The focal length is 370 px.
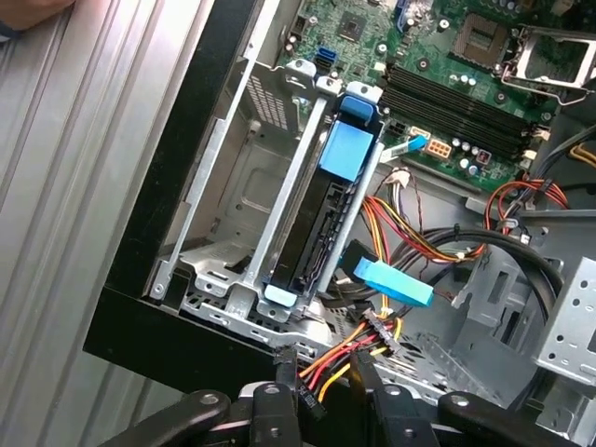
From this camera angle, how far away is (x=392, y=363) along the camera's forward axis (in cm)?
21.6

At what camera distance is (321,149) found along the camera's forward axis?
0.20 meters

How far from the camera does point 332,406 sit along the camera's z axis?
0.18 meters

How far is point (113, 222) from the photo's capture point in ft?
1.16

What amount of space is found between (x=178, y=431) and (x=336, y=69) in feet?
1.02

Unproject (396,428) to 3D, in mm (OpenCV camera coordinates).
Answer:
(24, 48, 87)

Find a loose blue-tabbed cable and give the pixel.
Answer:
[395,281]

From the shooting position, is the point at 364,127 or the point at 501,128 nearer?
the point at 364,127

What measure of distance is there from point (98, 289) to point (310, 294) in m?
0.25

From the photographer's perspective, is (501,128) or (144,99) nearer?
(501,128)

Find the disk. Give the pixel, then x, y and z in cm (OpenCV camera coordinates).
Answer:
(316, 215), at (1.0, -0.7, 19.7)

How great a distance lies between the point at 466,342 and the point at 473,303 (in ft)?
0.17

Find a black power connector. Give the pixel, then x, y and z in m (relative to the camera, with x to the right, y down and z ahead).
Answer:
(378,329), at (0.039, 0.049, 0.180)

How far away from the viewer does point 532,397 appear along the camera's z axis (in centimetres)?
20.4

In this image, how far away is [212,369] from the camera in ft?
0.59

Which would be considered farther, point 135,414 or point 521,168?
point 135,414

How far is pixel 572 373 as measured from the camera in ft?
0.62

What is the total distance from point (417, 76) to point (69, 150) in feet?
1.08

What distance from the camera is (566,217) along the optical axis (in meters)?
0.25

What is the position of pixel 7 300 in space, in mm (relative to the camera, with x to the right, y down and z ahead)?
(-284, 71, 357)

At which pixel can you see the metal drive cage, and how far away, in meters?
[244,185], 0.346 meters
